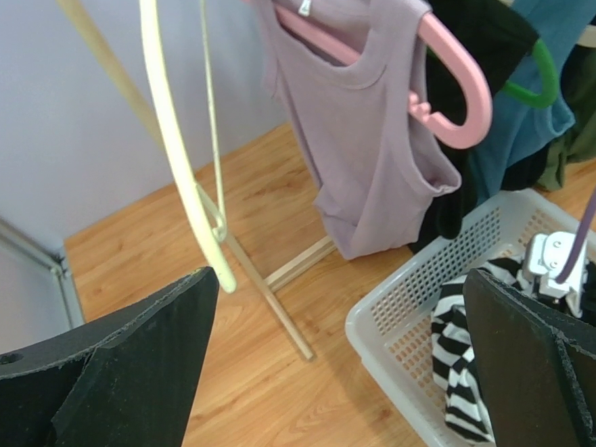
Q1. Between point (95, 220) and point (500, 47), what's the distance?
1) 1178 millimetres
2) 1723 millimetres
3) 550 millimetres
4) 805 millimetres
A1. 4)

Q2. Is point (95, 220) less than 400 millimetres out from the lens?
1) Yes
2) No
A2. 2)

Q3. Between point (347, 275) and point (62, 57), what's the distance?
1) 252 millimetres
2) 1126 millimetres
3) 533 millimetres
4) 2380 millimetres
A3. 3)

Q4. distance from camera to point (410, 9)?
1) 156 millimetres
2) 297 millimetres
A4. 2)

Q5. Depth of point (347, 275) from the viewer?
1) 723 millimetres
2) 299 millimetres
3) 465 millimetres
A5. 1)

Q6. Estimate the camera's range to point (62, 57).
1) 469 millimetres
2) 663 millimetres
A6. 2)

